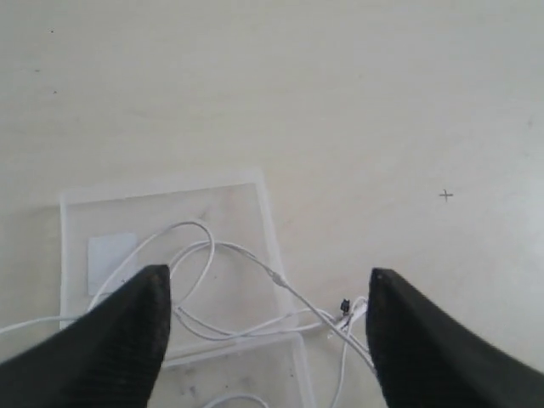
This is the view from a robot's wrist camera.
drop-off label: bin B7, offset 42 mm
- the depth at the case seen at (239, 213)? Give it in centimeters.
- Roughly 25.0 cm.
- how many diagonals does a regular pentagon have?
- A regular pentagon has five diagonals.
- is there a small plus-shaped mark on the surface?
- yes
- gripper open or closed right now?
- open
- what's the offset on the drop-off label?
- 42 mm
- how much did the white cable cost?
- can't tell from the photo
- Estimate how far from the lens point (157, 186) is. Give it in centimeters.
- 25.2 cm, roughly.
